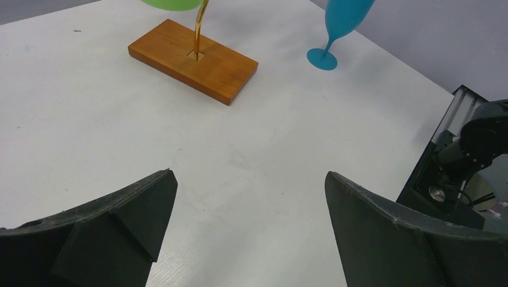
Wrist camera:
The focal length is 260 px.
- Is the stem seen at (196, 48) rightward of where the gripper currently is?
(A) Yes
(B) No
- B
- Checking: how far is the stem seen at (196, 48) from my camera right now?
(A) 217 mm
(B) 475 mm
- B
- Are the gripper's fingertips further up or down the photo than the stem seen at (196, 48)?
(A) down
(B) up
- A
